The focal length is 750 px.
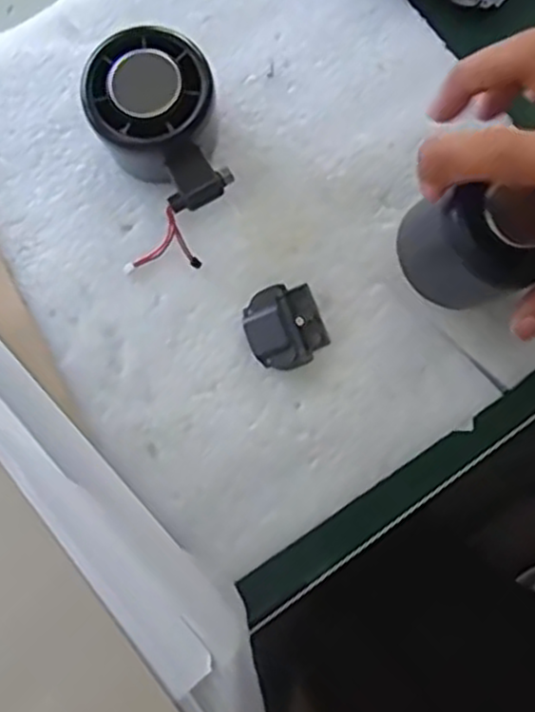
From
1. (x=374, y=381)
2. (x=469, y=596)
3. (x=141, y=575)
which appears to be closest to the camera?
(x=141, y=575)

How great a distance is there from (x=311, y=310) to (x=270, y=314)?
0.063 feet

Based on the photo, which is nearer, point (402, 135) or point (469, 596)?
point (402, 135)

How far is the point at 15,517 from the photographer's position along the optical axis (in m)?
0.332

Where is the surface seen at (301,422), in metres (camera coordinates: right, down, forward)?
(0.016, 0.030, 0.346)

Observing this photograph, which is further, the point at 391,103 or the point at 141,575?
the point at 391,103

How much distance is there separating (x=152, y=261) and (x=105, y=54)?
0.314 feet

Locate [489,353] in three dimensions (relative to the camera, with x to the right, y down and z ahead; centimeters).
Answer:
(10.3, -0.2, 34.8)

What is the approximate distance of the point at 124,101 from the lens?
29.9 centimetres

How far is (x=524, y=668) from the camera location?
0.429 metres

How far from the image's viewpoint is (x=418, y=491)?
0.360 m

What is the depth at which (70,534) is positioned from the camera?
314 mm

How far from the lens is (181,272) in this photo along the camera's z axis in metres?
0.349

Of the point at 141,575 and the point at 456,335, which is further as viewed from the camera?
the point at 456,335

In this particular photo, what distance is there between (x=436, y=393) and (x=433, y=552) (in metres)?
0.147

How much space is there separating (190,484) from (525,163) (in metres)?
0.195

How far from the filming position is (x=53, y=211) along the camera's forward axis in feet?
1.155

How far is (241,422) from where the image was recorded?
1.137ft

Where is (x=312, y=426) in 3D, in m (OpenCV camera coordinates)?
(0.020, 0.031, 0.345)

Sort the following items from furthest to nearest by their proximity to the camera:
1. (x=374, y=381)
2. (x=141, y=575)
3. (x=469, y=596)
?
(x=469, y=596)
(x=374, y=381)
(x=141, y=575)

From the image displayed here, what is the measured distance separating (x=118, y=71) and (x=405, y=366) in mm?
183

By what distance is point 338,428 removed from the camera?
34.5cm

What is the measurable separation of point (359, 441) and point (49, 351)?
0.485ft
